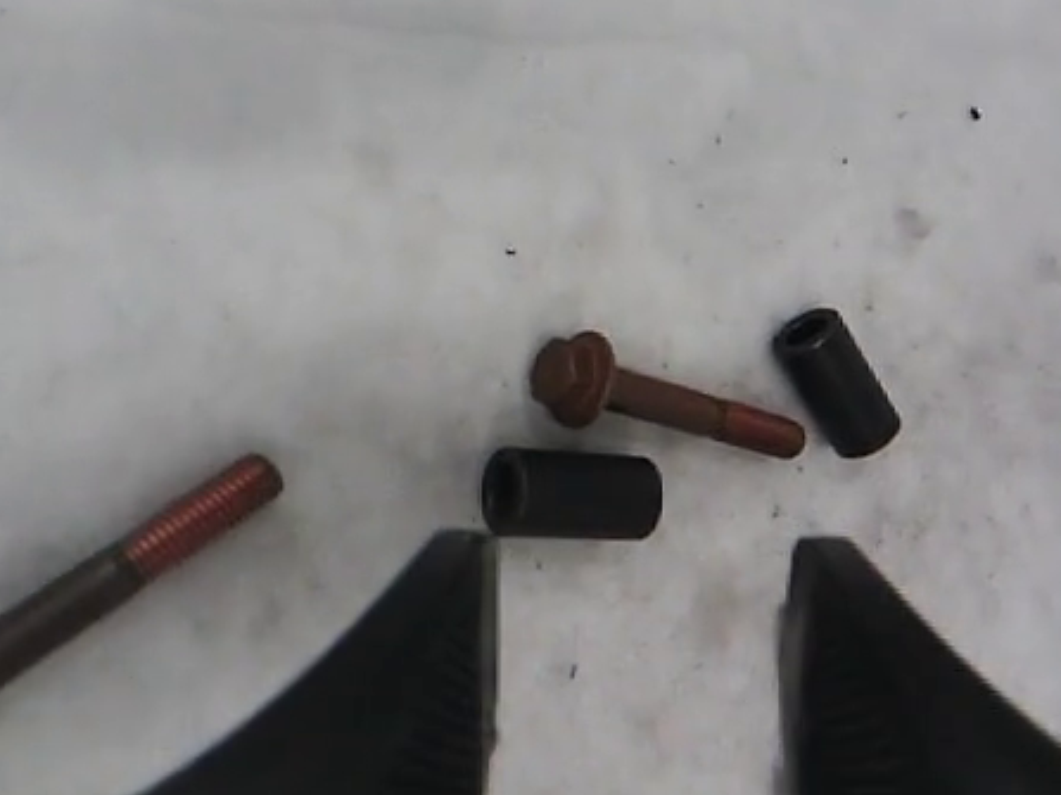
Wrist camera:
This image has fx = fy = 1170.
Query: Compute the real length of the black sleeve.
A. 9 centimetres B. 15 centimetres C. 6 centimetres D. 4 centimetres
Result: D.
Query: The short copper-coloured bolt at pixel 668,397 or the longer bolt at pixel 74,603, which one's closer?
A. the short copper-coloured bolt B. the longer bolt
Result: B.
